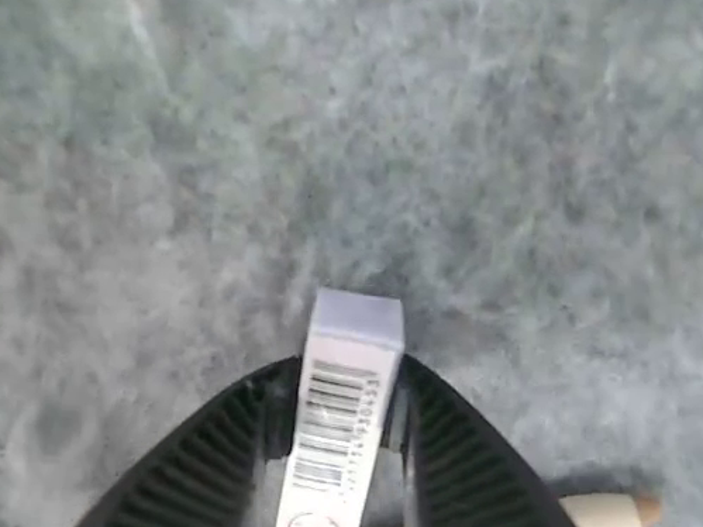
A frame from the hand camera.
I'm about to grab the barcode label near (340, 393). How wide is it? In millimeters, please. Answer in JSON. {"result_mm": 12}
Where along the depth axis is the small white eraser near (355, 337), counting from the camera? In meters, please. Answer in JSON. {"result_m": 0.109}
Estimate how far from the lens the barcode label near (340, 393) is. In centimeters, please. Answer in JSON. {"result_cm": 11.5}
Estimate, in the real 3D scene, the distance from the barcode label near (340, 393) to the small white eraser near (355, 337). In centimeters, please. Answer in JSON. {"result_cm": 1.3}
